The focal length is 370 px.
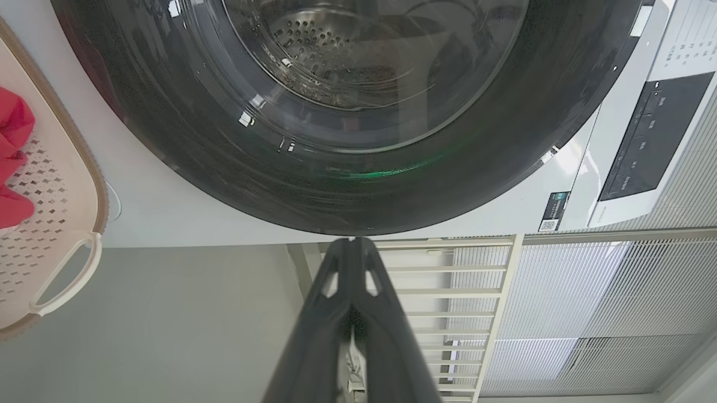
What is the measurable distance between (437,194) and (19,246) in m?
0.491

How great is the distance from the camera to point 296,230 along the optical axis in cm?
44.9

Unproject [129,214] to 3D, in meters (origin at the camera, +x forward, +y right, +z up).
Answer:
(0.473, -0.303, -0.017)

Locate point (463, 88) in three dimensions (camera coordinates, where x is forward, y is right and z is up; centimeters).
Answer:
(38.4, 10.9, 11.7)

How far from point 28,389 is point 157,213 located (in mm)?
327

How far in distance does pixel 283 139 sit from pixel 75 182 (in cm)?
26.2

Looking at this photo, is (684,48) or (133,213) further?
(133,213)

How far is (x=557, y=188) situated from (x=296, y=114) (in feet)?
0.976

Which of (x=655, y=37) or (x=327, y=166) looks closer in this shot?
(x=655, y=37)

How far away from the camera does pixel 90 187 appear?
43.0 centimetres

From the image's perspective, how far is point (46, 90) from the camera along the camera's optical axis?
1.210 ft

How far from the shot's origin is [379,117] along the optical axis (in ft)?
1.360

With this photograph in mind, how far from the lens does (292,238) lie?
46.7cm

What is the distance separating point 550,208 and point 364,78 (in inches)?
9.91

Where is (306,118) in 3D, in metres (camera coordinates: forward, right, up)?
(0.418, -0.059, 0.094)

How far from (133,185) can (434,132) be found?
0.371m

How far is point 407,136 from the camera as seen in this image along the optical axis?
16.35 inches

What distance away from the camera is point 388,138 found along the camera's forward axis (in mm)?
419

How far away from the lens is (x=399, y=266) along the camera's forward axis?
1830mm

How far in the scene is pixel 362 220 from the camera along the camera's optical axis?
0.424 metres
